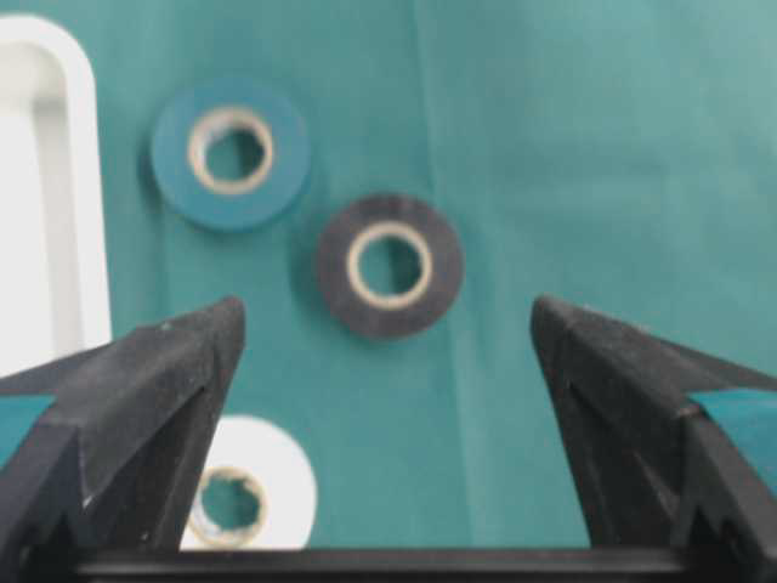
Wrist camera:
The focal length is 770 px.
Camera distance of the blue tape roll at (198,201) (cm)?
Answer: about 35.2 cm
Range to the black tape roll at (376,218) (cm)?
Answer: about 35.3 cm
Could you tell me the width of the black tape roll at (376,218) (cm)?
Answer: about 6.6 cm
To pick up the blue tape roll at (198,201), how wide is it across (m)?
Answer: about 0.072 m
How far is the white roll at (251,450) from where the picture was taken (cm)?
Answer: about 34.5 cm
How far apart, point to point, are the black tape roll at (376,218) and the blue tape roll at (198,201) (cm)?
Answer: about 8.2 cm
